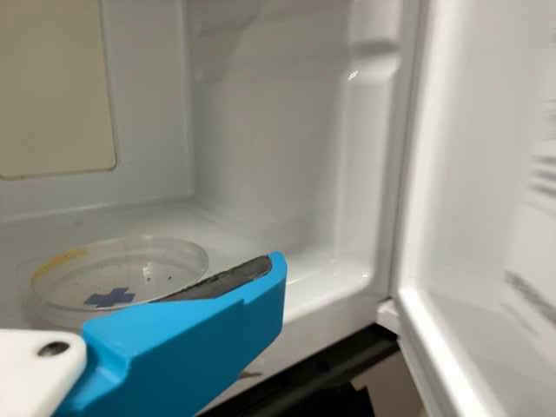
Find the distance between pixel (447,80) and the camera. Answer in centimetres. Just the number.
17.8
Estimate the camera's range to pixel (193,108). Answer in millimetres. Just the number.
378
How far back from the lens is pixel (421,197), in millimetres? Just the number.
199
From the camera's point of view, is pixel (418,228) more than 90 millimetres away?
yes
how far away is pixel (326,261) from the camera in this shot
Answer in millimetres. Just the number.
252
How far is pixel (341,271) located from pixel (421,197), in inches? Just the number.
2.7
